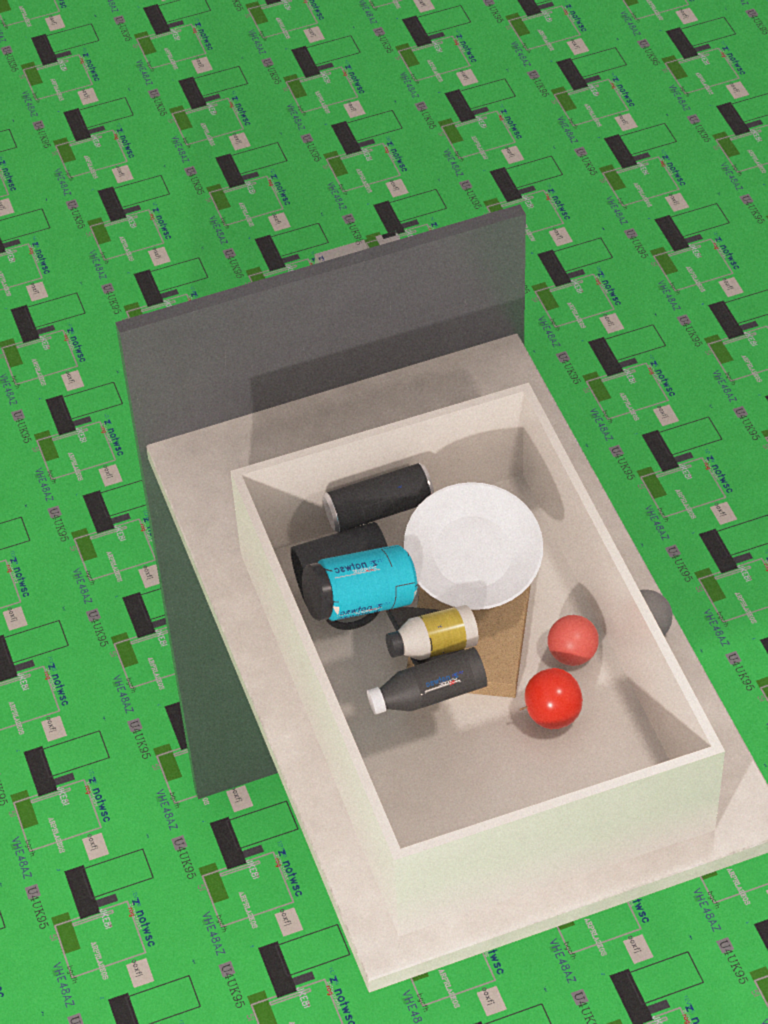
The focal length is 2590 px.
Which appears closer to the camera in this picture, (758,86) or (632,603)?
(632,603)

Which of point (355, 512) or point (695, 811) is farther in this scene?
point (355, 512)

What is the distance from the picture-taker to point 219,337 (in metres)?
3.369

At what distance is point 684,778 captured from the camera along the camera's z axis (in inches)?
116.27

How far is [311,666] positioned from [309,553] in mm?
232

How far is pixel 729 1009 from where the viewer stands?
389.8cm

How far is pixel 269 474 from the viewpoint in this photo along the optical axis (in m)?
3.235

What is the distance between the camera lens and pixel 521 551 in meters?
3.178

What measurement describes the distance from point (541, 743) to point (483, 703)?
92mm

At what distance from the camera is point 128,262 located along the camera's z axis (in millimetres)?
4919

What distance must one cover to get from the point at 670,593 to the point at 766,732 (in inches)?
12.46

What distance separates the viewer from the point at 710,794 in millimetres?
3003

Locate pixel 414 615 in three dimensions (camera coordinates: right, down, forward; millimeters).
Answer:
(38, 128, 3209)

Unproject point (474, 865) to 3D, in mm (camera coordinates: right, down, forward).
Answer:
(103, 401, 2935)

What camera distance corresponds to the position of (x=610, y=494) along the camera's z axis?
14.848ft

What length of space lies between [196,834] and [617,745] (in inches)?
45.61

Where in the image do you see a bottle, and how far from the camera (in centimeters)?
(430,682), 303.9 centimeters

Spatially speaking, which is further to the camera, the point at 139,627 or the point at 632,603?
the point at 139,627
